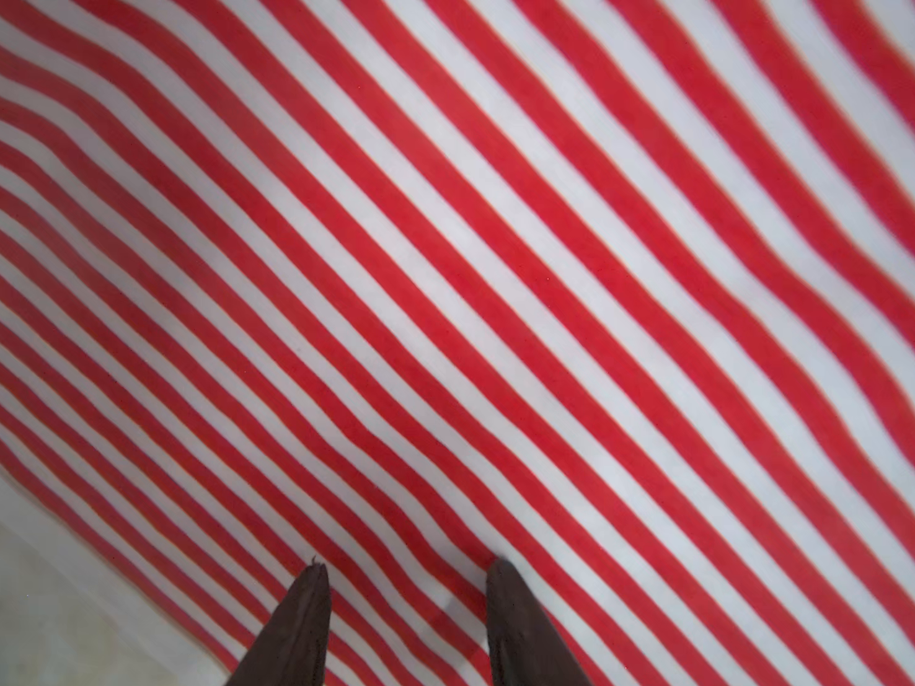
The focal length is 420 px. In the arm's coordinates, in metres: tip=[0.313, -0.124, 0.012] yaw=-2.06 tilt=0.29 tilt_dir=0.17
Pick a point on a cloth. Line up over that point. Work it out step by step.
Cloth: at (405, 290)
Going straight down, the gripper lands at: (401, 578)
Gap right in the image ≈ 0.001 m
Gap up in the image ≈ 0.065 m
Image right, in the arm's axes = (cos(yaw), sin(yaw)) = (cos(-2.06), sin(-2.06)) = (-0.470, -0.883)
Image up, in the arm's axes = (-sin(yaw), cos(yaw)) = (0.883, -0.470)
Move = gap right × image right + gap up × image up = 0.001 × (-0.470, -0.883) + 0.065 × (0.883, -0.470) = (0.057, -0.031) m
Goal = tip + move = (0.313, -0.124) + (0.057, -0.031) = (0.370, -0.155) m
Distance to move = √(0.057² + (-0.031)²) = 0.065 m
Lined up before the move (within 0.02 m)? 0.065 ≥ 0.02, so no
